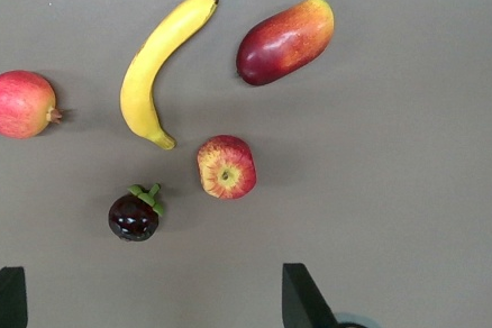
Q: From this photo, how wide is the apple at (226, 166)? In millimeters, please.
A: 60 mm wide.
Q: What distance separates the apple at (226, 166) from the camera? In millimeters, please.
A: Looks like 482 mm.
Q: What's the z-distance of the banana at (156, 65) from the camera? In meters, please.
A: Somewhere near 0.484 m.
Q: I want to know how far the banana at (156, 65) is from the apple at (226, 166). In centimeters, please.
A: Straight line: 13.6 cm.
